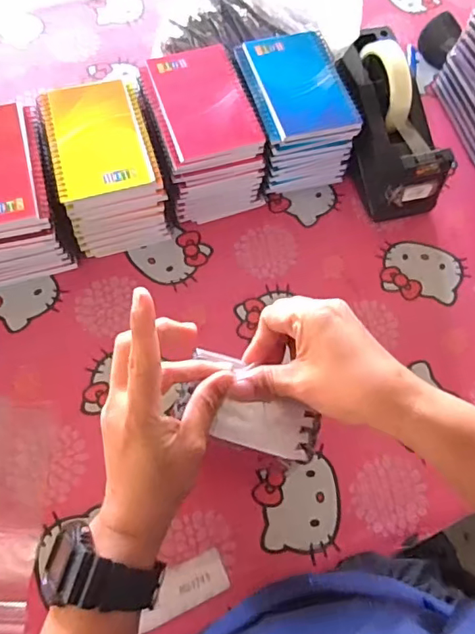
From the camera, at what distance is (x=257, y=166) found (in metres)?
0.49

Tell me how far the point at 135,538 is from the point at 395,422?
16.3 centimetres

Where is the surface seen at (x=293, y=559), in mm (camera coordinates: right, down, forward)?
(46, 196, 444)

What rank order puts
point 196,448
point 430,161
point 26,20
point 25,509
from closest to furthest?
point 196,448, point 25,509, point 430,161, point 26,20

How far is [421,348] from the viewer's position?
20.41 inches

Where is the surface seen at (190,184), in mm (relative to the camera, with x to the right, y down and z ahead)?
(-46, -132, 493)

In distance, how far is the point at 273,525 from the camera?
0.45 meters

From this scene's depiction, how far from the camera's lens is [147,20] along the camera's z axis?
65.8 centimetres

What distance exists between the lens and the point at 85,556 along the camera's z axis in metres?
0.30

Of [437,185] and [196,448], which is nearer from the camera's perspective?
[196,448]

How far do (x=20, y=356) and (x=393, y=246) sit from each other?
39.7 cm

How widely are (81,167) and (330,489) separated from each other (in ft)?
1.18

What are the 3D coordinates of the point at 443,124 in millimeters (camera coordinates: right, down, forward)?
(263, -247, 635)

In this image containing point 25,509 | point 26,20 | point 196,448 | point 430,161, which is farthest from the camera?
point 26,20

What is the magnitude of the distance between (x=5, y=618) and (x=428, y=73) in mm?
739

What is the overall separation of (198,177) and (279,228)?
0.12m

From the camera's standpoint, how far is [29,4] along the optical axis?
65.4 cm

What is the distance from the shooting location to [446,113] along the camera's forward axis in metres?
0.63

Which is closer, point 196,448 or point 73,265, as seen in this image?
point 196,448

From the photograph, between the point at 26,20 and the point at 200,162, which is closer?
the point at 200,162

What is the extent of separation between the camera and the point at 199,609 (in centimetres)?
42.9

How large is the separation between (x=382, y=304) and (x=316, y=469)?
17.7 centimetres

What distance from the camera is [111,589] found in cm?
29.8
